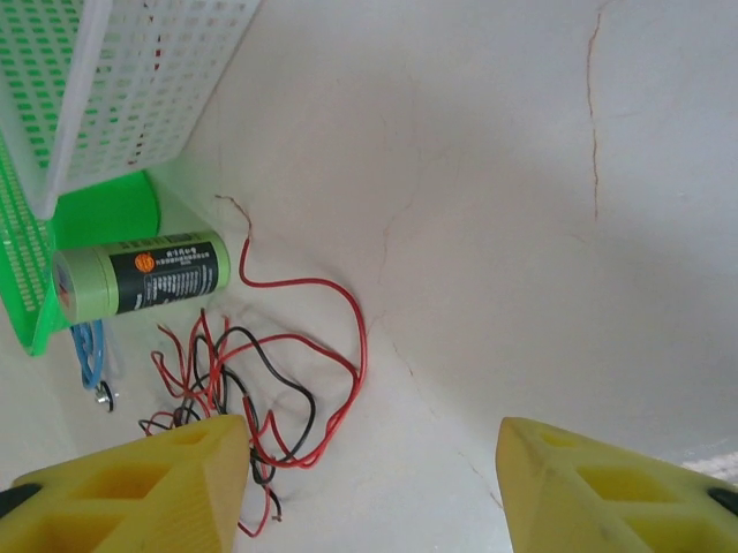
1. Tell me how wide the small green-lidded jar at [100, 281] is.
a. 3.3in b. 1.8in c. 6.1in
b
